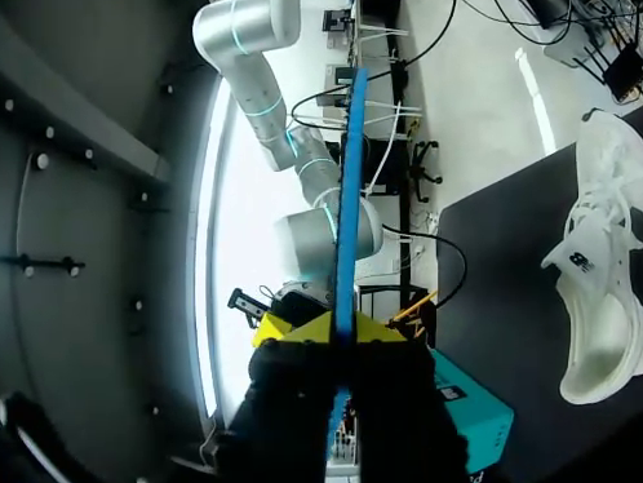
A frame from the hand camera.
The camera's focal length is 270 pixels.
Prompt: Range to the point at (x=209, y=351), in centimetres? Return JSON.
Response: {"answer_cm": 316.3}

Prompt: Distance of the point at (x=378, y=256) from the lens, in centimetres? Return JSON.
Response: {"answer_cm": 331.1}

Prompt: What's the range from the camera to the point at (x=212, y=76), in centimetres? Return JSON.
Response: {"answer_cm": 313.6}

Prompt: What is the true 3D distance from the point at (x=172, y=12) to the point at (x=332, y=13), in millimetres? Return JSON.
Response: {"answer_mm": 2530}

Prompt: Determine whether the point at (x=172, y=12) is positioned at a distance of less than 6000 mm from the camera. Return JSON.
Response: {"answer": true}

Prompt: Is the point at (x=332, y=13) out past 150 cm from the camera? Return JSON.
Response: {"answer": true}

